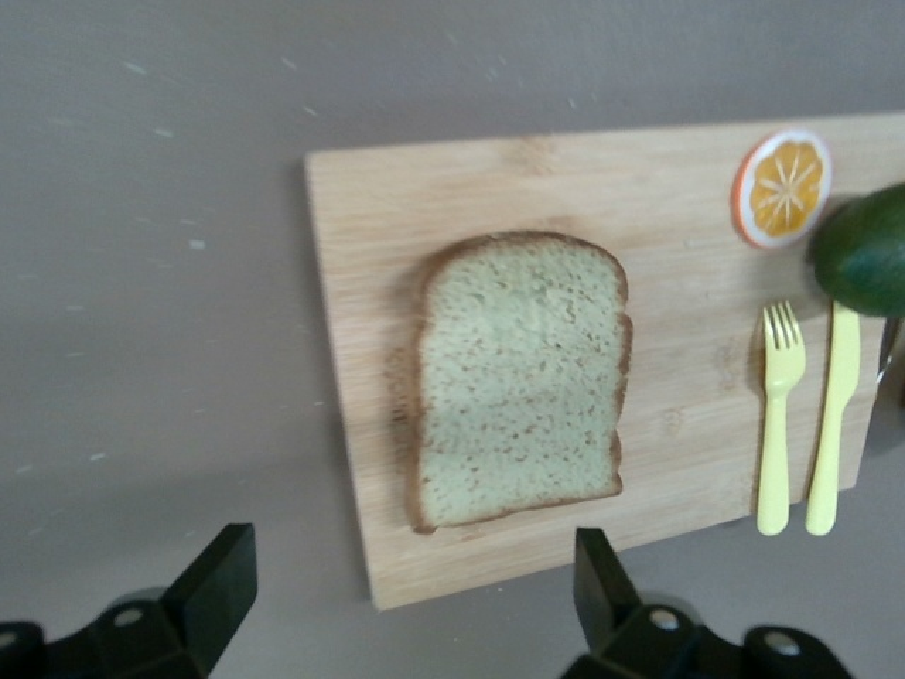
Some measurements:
Prompt: Should the operator aim the camera further right or left to push the wooden cutting board at (642,194) out of the frame sooner?
Response: Left.

Prompt: If this photo were flipped horizontally, which side would the wooden cutting board at (642,194) be on, right or left?
Response: Left.

